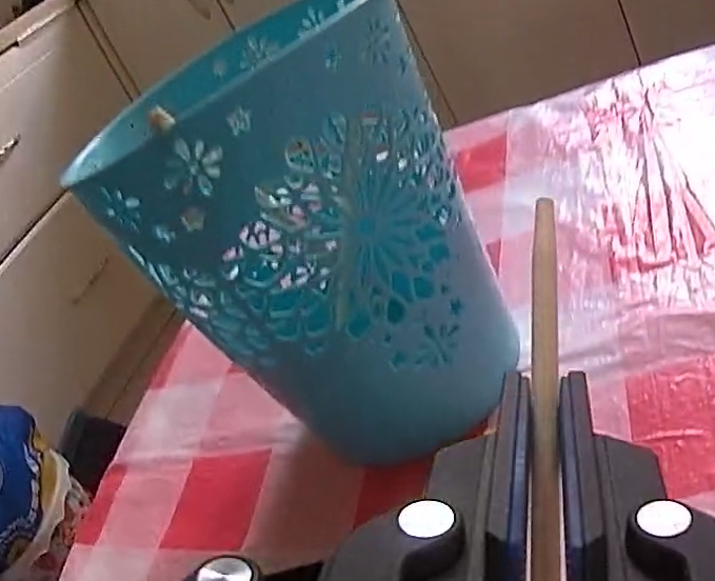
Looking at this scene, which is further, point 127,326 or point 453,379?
point 127,326

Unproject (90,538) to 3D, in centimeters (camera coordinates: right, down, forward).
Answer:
(-15.7, 13.6, 32.4)

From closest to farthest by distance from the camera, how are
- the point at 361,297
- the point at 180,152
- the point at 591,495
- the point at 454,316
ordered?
the point at 591,495 < the point at 180,152 < the point at 361,297 < the point at 454,316

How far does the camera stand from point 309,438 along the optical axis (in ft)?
0.972

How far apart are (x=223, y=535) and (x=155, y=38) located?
131.8 centimetres

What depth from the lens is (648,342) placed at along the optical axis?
228 mm

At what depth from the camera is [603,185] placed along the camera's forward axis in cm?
31.4

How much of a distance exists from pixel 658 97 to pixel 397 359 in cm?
25.0

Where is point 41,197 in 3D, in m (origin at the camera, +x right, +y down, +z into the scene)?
(-0.696, -0.177, 1.276)

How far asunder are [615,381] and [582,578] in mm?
166

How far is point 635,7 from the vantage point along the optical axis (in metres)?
0.894

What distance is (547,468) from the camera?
4.15 inches

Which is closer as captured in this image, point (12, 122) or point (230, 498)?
point (230, 498)

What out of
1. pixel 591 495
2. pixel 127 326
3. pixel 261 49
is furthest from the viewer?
pixel 127 326

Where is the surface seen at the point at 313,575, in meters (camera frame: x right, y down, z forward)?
(-0.008, 0.038, 0.082)

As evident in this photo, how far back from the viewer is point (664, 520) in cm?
7.2

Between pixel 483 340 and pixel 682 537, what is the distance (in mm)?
171

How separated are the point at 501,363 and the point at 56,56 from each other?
141.8 cm

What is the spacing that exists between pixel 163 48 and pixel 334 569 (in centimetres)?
146.7

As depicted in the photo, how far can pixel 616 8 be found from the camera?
2.990 feet

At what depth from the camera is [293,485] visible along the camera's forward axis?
0.910ft

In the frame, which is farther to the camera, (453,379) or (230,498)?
(230,498)

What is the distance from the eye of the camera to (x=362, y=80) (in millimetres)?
178
